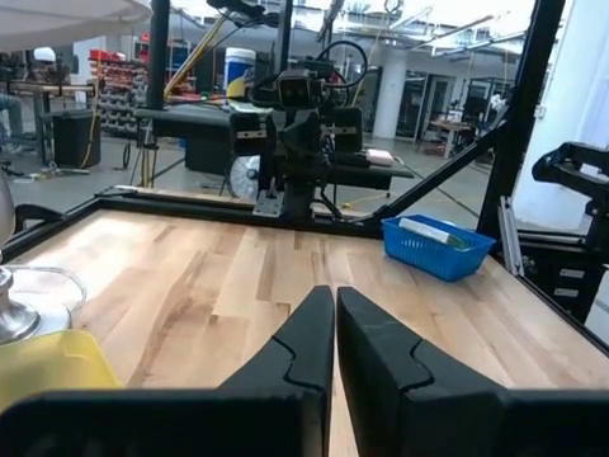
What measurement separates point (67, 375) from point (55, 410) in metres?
0.30

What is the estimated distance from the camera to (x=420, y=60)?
11.903 feet

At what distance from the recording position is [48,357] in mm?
276

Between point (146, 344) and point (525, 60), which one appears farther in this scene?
point (525, 60)

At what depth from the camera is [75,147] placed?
3.33 meters

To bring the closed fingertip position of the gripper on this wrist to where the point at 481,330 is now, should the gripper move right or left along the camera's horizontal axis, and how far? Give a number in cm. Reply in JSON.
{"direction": "right", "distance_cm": 17.3}

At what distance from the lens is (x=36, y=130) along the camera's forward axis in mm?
3296

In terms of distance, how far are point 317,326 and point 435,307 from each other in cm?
40.8

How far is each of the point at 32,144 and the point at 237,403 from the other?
161.52 inches

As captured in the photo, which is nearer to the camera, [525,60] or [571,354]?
[571,354]

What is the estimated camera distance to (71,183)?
113.77 inches

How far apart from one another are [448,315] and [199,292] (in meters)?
0.26

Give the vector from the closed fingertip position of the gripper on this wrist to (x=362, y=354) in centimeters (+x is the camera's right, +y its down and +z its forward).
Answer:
(0.3, 0.4, -3.2)

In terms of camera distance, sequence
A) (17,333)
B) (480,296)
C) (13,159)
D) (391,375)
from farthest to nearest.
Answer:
(13,159), (480,296), (17,333), (391,375)

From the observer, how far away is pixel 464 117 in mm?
3652

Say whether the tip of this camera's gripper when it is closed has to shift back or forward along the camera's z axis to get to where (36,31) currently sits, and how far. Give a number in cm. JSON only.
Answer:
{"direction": "forward", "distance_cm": 18.4}

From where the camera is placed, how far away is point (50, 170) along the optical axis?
306.8 cm

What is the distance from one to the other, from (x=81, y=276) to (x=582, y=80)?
3743 millimetres

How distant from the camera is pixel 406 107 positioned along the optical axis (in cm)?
370.3

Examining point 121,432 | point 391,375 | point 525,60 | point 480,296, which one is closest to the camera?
point 121,432

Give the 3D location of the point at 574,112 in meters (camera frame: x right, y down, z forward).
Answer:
(2.082, -0.896, 3.183)

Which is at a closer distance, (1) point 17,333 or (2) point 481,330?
(1) point 17,333

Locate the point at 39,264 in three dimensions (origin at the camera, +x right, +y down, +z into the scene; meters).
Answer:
(-0.269, 0.037, 0.409)

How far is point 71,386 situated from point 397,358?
0.942 feet

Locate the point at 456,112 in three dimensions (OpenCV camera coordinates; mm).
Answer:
(1363, -1044, 3712)

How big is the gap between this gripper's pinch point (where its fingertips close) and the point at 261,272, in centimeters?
35.0

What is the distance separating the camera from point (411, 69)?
12.030 ft
